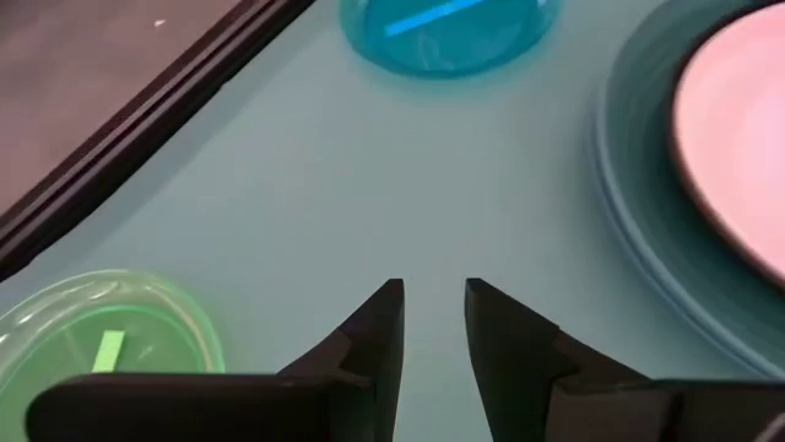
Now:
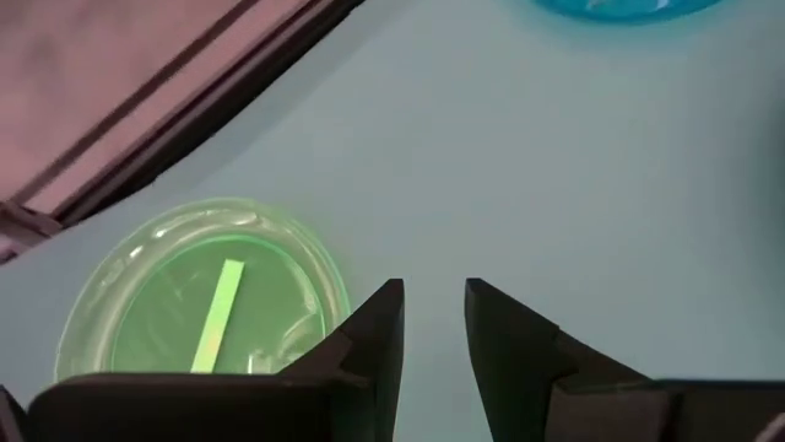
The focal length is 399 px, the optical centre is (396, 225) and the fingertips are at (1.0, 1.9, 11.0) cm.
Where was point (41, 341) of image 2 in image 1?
out of view
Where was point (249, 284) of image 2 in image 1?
[129, 353]
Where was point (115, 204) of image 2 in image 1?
out of view
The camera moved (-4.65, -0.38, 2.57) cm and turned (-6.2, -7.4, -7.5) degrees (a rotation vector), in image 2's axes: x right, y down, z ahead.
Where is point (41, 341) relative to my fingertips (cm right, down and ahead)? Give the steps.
In image 1: out of view, so can't triangulate
Depth by eye ≈ 22.5 cm
Right of the camera ≈ -20.3 cm
Down from the camera ≈ 6.7 cm
From the fingertips = (right, down, depth) − fingertips = (-20.3, 6.7, 22.5) − (1.0, 1.9, 11.0) = (-21.3, 4.8, 11.5) cm
Would the fingertips close on that exact spot? no
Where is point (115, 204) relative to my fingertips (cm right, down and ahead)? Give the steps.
In image 1: out of view, so can't triangulate
Depth by eye ≈ 25.4 cm
Right of the camera ≈ -18.1 cm
Down from the camera ≈ -1.3 cm
From the fingertips = (right, down, depth) − fingertips = (-18.1, -1.3, 25.4) − (1.0, 1.9, 11.0) = (-19.1, -3.2, 14.4) cm
Would the fingertips close on that exact spot? no
